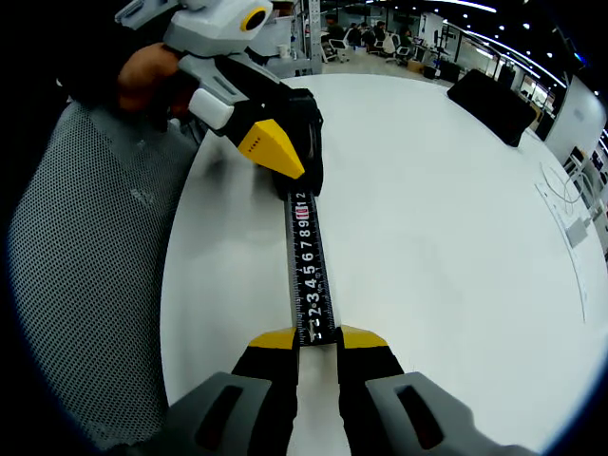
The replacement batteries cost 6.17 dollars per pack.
Along the viewing direction, how far away is the point at column 246, row 152? In inches, please. Answer: 5.1 inches
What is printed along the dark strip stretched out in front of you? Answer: It has white numbers and fine measuring marks, with the 10 on a reddish patch.
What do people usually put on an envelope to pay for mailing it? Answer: A postage stamp
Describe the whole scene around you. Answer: A black tape measure is stretched between my gripper's fingers and another gripper with yellow fingertips, with a hand visible near that one. Below is a large white table with a grey mesh surface to its left. Behind it is a busy office with chairs, people and long bright ceiling lights.
Estimate the distance between the camera and the point at column 271, row 77. In inches, please. Answer: 6.2 inches
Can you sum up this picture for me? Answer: Two grippers with yellow-tipped fingers are stretching a black tape measure over a white table in an office.
Could you estimate how far the point seen at column 310, row 256 is from the camera? In inches, please. Answer: 5.5 inches
What distance is the point at column 236, row 334 from the camera at? In inches, please. Answer: 4.9 inches
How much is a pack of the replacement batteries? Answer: 6.17 dollars
